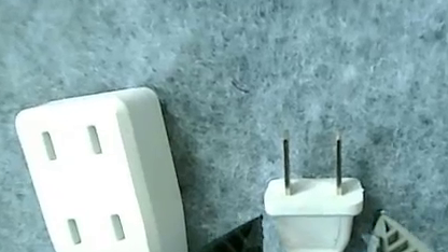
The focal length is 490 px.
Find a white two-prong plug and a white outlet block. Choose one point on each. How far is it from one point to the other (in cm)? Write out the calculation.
White two-prong plug: at (315, 203), depth ≈ 11.9 cm
White outlet block: at (100, 187), depth ≈ 11.4 cm
Difference across the image ≈ 5.1 cm
Depth difference = 11.9 - 11.4 = 0.5 cm
Total distance = sqrt(difference across the image^2 + depth difference^2) = sqrt(5.1^2 + 0.5^2) = 5.1 cm
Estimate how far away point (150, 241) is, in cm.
11.7
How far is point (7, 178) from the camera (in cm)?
14.0
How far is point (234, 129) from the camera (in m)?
0.127
